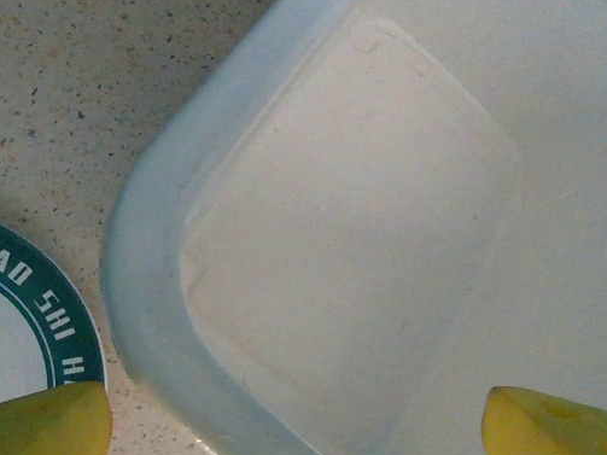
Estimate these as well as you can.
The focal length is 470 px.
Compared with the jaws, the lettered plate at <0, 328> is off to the left.
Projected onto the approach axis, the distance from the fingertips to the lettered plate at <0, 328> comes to 11 cm.
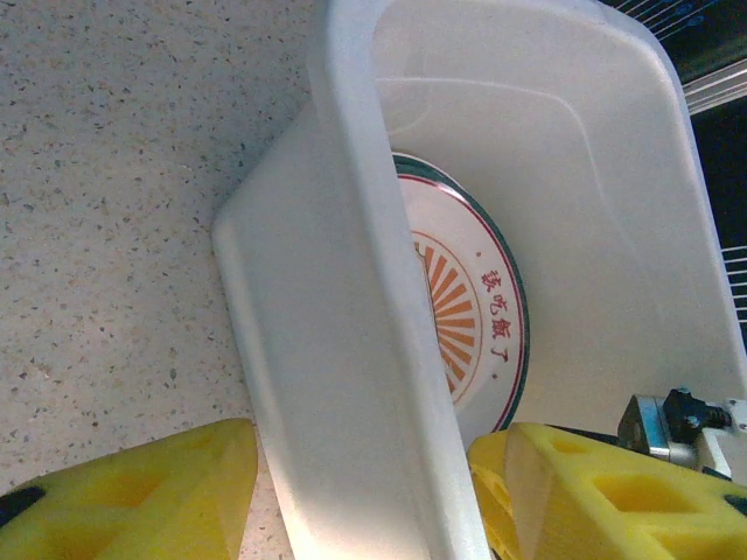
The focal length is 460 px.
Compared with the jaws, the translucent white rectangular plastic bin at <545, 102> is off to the right.
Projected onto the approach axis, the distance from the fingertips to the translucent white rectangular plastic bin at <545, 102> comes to 20 cm.
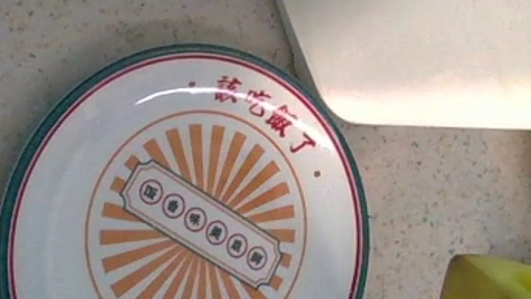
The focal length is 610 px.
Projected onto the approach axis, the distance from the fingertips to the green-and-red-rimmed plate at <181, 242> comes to 14 cm.
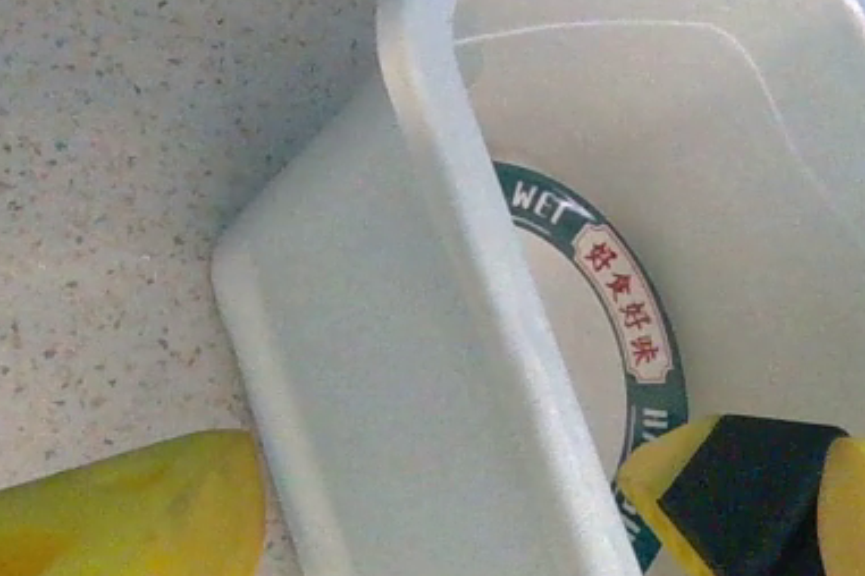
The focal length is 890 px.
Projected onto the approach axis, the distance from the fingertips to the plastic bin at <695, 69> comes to 28 cm.
